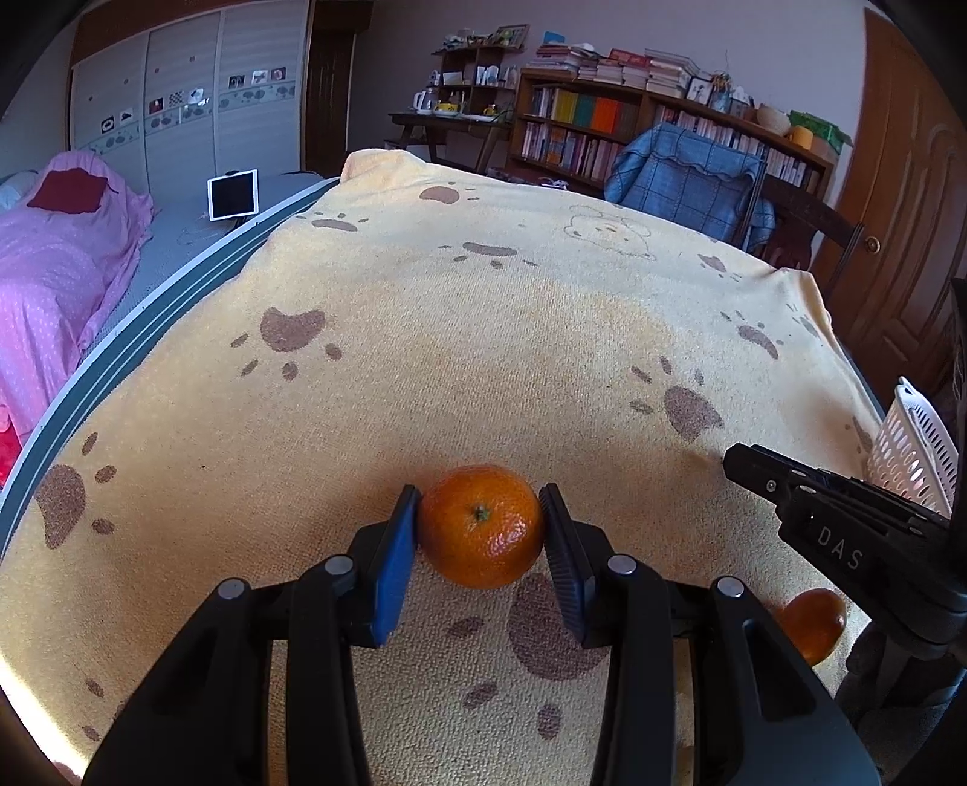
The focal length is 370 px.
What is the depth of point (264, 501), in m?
0.12
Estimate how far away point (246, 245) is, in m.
0.28
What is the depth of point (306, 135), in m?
2.80
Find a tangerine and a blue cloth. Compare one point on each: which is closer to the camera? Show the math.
Tangerine: at (478, 522), depth ≈ 9.8 cm
Blue cloth: at (676, 176), depth ≈ 102.2 cm
Compare the depths: 9.8 < 102.2
Closer to the camera: tangerine
